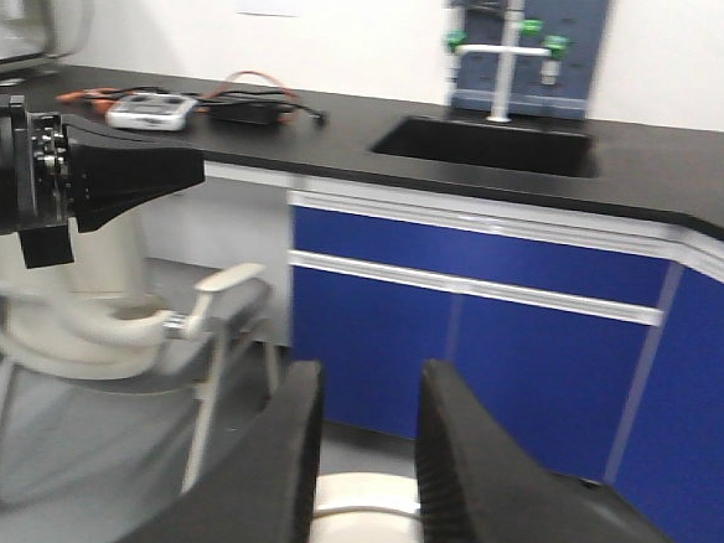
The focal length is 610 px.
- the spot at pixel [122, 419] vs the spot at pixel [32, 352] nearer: the spot at pixel [32, 352]
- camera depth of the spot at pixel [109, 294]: 1.06 m
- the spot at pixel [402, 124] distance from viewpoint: 1.63 m
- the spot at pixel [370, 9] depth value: 1.81 m
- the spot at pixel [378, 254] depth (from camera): 1.34 m
